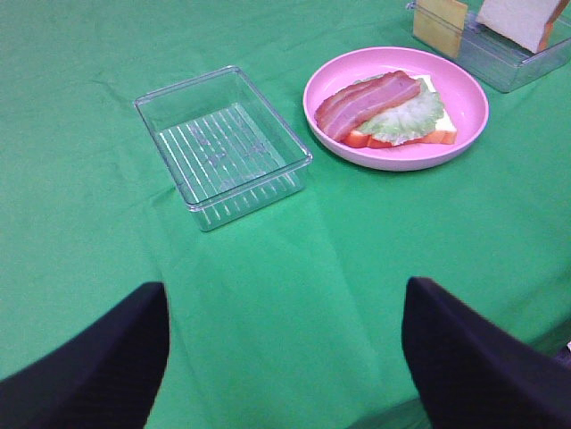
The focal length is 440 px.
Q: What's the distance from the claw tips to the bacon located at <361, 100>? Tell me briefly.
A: The bacon located at <361, 100> sits 42.5cm from the gripper's fingertips.
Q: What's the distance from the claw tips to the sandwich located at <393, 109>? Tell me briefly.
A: The sandwich located at <393, 109> sits 42.8cm from the gripper's fingertips.
